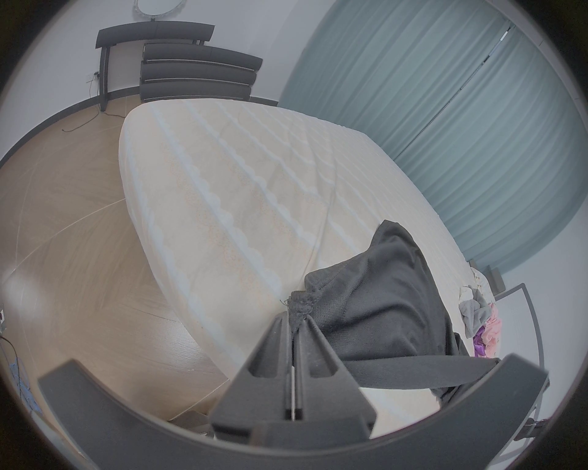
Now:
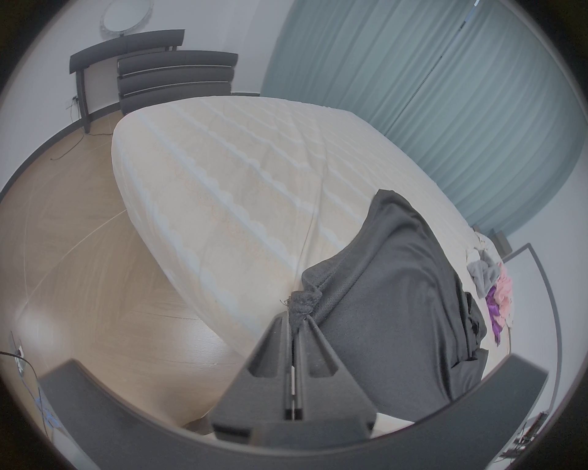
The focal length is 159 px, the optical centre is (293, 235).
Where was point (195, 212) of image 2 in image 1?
[191, 231]
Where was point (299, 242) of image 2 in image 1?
[296, 276]
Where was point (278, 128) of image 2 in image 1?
[291, 144]
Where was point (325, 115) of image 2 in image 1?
[339, 135]
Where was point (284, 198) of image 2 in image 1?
[286, 226]
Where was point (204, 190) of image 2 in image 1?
[204, 207]
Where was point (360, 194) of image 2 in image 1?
[364, 226]
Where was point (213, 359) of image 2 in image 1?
[192, 364]
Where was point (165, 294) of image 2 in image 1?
[152, 291]
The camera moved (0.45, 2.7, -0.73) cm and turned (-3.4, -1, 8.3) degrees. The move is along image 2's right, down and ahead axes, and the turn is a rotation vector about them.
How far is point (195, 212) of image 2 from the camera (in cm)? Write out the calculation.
In image 1: (191, 231)
Lens distortion: too large to triangulate
Estimated depth ≈ 15.9 cm
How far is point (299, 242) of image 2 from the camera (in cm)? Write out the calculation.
In image 1: (296, 276)
Lens distortion: small
Without the rotation = (296, 276) rotated by (3.4, 1, -8.3) degrees = (304, 265)
Shift in y = 265 − 242 = 23 px
Pixels from centre = 265 − 235 = 30 px
Depth = (focal length × move down − pixels from centre × move ahead) / shift = (159 × 2.7 − 30 × (-0.73)) / 23 = (429.3 − (-21.9)) / 23 = 451.2 / 23 = 19.6 cm
